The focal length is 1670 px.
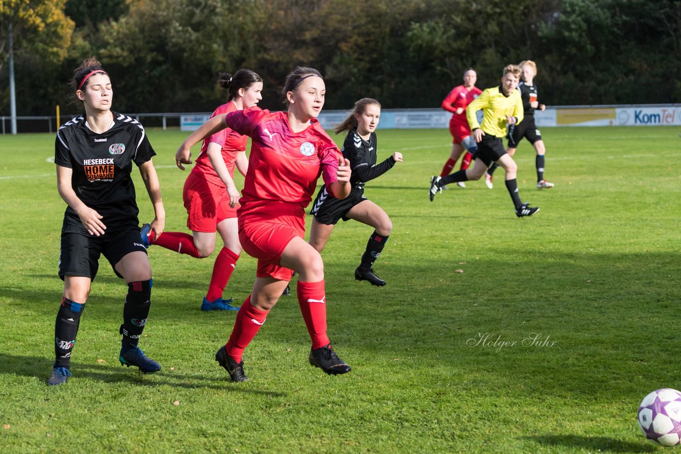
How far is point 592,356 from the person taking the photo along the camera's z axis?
9.95 meters

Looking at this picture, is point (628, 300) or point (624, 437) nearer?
point (624, 437)

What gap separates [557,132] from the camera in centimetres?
6800

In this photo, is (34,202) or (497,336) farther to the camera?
(34,202)

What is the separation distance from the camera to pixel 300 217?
9.30 meters

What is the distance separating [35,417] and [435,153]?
1545 inches

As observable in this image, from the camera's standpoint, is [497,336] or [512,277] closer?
[497,336]

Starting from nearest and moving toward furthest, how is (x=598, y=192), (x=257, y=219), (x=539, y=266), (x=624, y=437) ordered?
(x=624, y=437)
(x=257, y=219)
(x=539, y=266)
(x=598, y=192)

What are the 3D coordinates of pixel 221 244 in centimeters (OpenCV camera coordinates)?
(-139, 20, 1952)

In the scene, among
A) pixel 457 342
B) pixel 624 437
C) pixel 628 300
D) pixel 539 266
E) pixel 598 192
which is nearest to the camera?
pixel 624 437

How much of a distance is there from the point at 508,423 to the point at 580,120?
70.8 m

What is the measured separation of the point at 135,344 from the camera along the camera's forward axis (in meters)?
9.87

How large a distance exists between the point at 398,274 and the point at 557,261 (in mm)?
1697

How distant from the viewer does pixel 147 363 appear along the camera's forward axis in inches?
384

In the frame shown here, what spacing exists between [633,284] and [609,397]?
5588 millimetres

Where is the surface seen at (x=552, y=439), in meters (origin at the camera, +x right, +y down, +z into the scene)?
(0.95, 0.96, 7.53)

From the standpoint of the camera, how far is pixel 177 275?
52.7ft

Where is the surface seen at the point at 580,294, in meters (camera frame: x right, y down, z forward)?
(1.93, 0.54, 13.41)

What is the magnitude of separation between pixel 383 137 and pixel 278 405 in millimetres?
57323

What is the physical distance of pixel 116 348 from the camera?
1091 centimetres

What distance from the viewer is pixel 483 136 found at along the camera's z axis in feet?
74.7

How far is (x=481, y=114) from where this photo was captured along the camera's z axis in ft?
213

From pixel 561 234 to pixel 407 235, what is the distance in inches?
74.9
